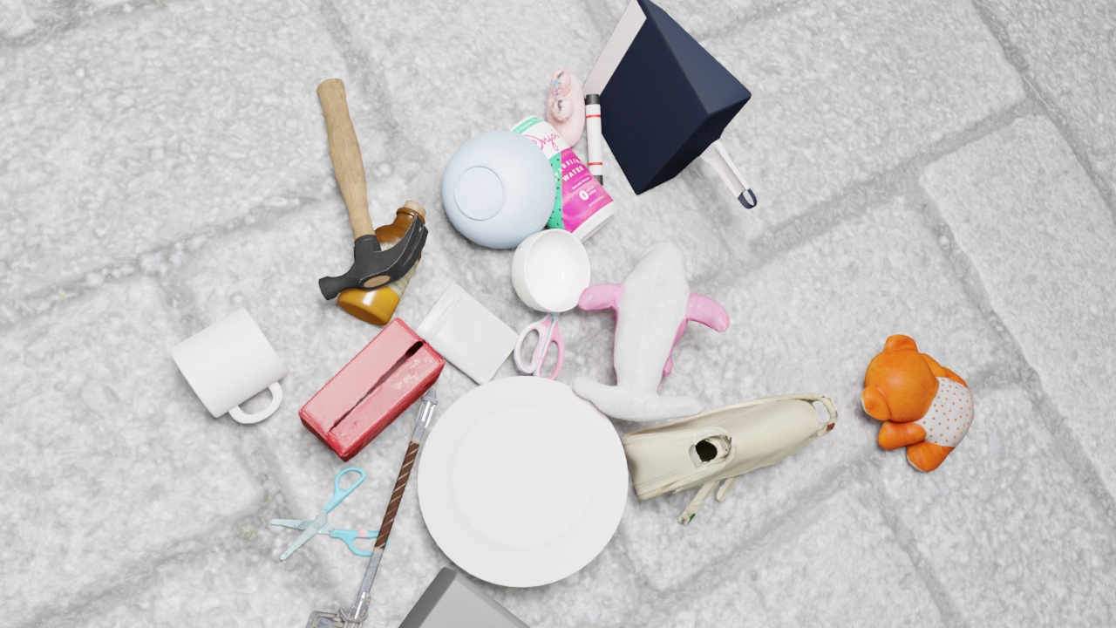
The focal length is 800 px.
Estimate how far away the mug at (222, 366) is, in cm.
90.3
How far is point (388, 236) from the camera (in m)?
0.95
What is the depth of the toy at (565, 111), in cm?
107.7
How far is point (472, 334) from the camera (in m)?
0.99
